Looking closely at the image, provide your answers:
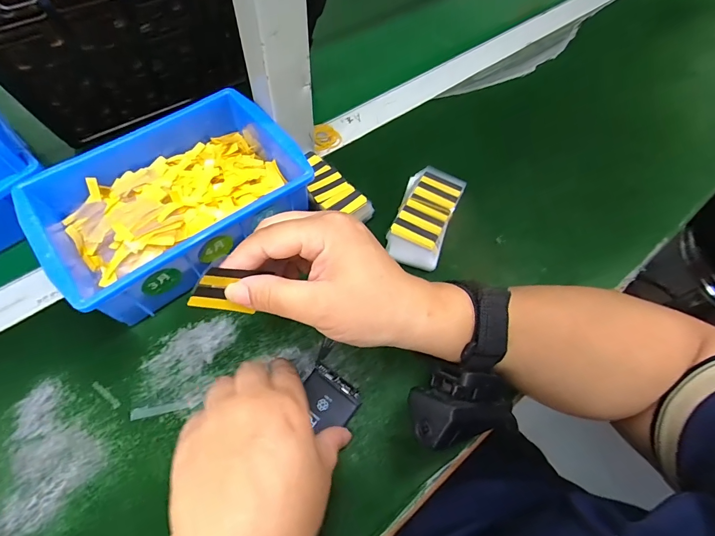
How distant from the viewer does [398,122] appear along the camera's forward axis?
1.427ft

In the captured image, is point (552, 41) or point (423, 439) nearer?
point (423, 439)

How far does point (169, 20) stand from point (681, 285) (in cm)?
115.8

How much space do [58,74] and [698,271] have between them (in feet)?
2.965

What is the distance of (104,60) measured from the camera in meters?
0.306

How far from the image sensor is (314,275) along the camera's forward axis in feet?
0.645

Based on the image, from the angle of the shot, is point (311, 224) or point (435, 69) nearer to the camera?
point (311, 224)

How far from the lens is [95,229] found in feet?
0.978

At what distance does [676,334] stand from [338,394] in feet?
0.749

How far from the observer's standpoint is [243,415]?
0.190m

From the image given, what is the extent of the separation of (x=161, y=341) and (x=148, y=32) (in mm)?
252

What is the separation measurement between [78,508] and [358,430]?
0.186 m

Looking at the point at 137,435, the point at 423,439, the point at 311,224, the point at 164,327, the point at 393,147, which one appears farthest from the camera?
the point at 393,147

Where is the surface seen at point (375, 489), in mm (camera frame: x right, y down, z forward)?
(12, 151, 249)

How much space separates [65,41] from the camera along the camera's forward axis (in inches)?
10.62

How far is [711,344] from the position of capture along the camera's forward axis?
0.802ft

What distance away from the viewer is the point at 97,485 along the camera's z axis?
242 millimetres

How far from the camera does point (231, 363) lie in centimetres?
28.6

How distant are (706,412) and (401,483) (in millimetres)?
187

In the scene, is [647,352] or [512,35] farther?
[512,35]

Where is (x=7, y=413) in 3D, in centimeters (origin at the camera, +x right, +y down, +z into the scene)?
(-24.9, 10.4, 26.1)

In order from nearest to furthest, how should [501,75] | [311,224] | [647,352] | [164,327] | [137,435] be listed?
[311,224] → [647,352] → [137,435] → [164,327] → [501,75]

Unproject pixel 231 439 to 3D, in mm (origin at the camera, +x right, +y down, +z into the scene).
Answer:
(-62, 85, 181)
